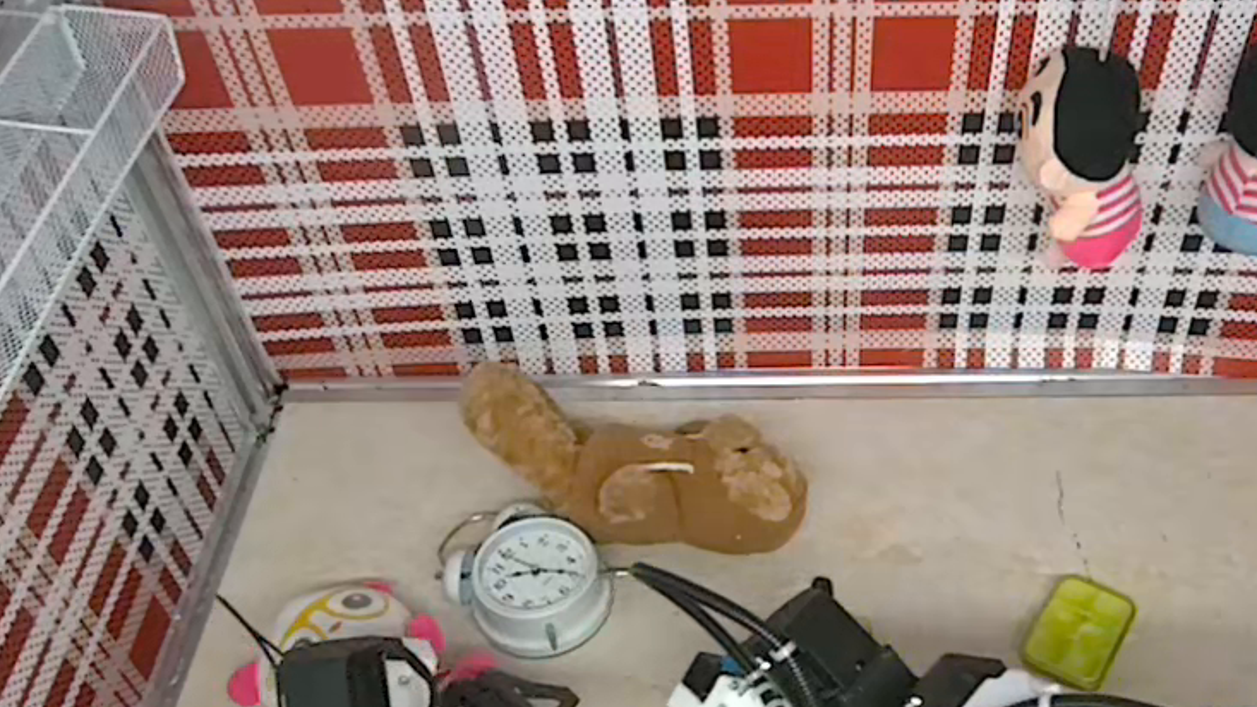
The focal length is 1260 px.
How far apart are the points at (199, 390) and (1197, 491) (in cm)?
93.9
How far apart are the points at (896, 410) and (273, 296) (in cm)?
60.8
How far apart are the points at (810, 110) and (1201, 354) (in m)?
0.487
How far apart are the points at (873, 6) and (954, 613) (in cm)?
49.5
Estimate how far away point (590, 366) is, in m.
1.278
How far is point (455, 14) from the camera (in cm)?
97.9
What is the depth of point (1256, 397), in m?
1.249
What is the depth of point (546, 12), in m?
0.981
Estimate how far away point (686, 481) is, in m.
1.043
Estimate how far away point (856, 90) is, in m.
1.039
